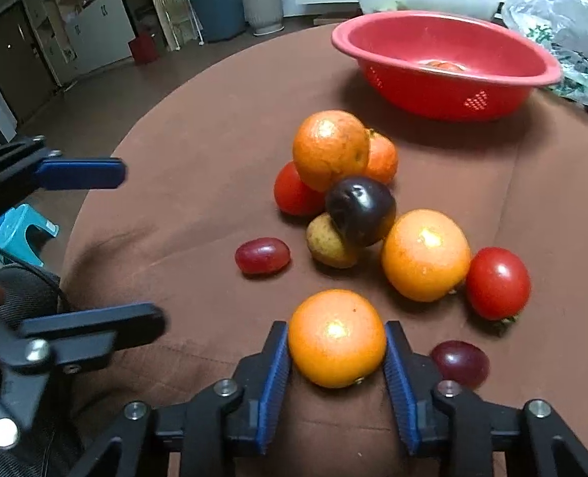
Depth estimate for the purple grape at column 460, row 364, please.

3.8 inches

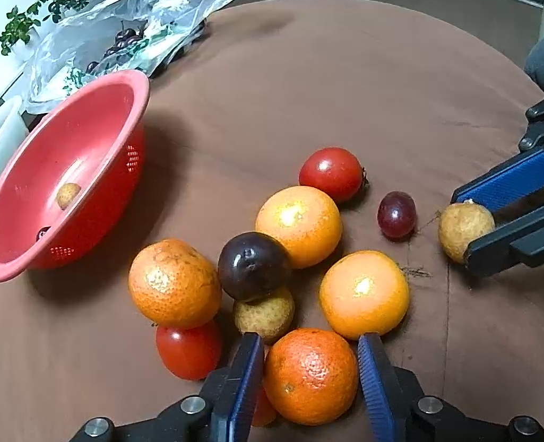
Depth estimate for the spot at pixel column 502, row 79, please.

7.8 inches

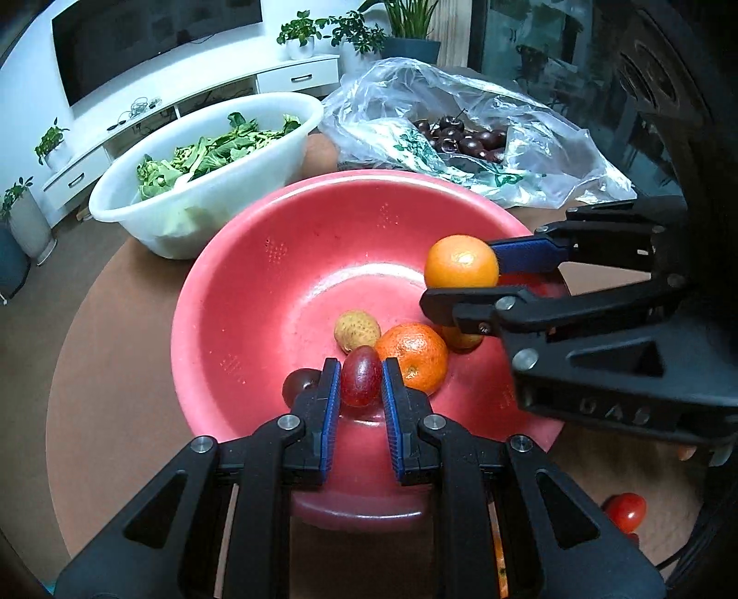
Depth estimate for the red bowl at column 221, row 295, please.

5.3 inches

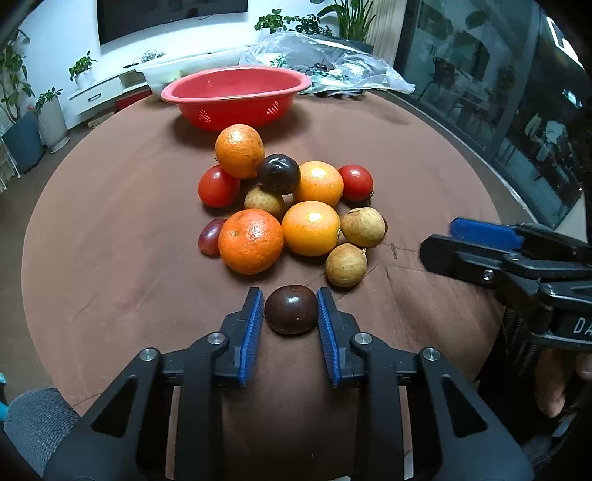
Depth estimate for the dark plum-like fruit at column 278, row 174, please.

5.4 inches

